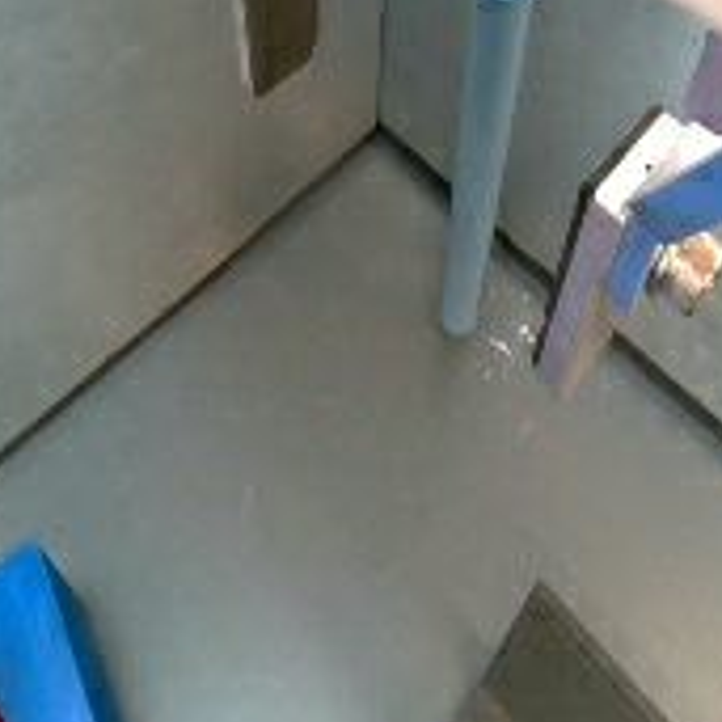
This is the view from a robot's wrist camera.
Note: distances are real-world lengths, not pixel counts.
1. how far the spot at (648, 344) from the spot at (128, 449)
Tell me briefly.
About 257 mm.
2. how far the spot at (593, 665) from the spot at (627, 559)
Tell me briefly.
About 65 mm.
3. how far the spot at (445, 323) from the spot at (65, 86)
Tell me briefly.
About 207 mm.
4. Looking at this photo, what's the depth of the spot at (627, 559)? Tell me briefly.
Looks like 295 mm.
5. What distance is the spot at (593, 665) from the camera at? Tell me briefly.
241 mm from the camera.
6. How far back from the lens is the spot at (65, 86)? Tell me briefly.
The spot at (65, 86) sits about 313 mm away.
7. What's the distance to the spot at (128, 449) from the camera position? Tell me briefly.
Looks like 320 mm.
8. distance from camera to the spot at (445, 323)? Tell me briefly.
Maybe 345 mm.
